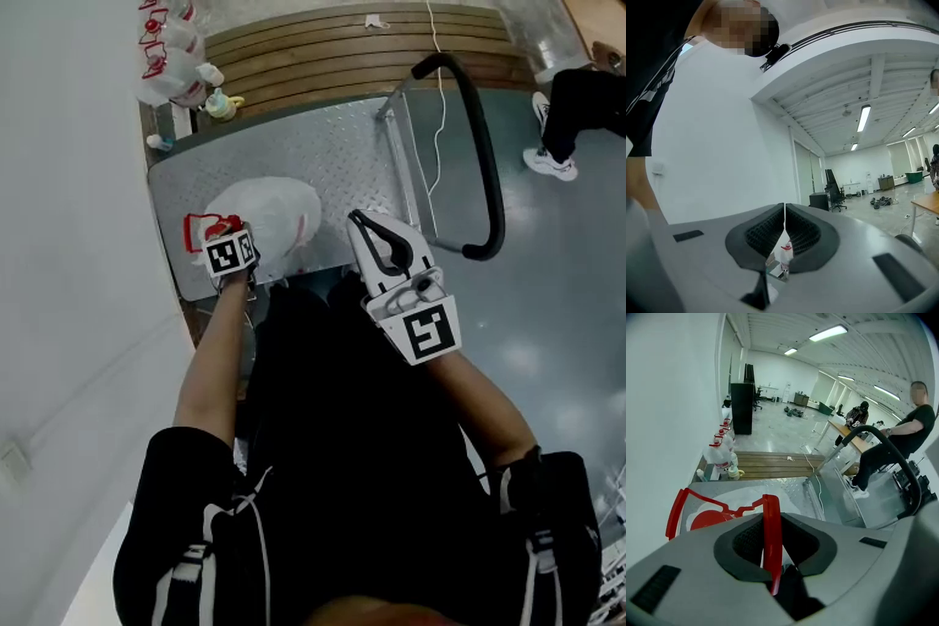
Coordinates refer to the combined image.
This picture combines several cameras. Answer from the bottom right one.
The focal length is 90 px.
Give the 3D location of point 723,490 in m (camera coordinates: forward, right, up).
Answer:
(0.615, -0.453, -0.161)

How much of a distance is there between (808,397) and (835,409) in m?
2.888

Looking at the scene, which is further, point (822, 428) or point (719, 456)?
point (822, 428)

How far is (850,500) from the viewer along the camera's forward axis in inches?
17.67

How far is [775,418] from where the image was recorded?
2.990 metres

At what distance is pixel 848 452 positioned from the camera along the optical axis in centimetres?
279.7

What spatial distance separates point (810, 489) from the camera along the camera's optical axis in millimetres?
829

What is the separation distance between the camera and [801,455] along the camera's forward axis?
1.794 m

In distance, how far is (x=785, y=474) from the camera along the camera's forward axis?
1310 millimetres

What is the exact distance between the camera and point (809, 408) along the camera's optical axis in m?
5.788

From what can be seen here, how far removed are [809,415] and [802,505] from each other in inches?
192.35

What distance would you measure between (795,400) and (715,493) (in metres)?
6.730

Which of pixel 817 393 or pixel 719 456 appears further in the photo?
pixel 817 393

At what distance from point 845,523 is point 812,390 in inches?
290.09

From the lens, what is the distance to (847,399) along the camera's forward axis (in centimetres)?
562.3

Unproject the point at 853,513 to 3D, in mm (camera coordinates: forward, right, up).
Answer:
(420, 399, -239)

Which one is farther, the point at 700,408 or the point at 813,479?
the point at 813,479
